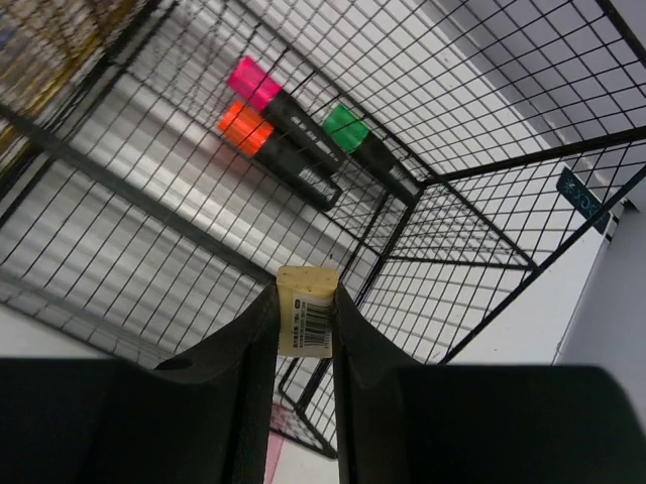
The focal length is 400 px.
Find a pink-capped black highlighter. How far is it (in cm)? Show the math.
Pixel: (249, 81)
Endpoints: (236, 68), (339, 166)
Size in the image = √((339 - 236)² + (166 - 68)²) = 142 px
Actual size ≈ 10.2 cm
Distance from the camera = focal length × actual size / size in the image = 400 × 10.2 / 142 = 28.7 cm
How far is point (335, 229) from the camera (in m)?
0.362
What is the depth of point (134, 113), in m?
0.298
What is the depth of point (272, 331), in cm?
12.5
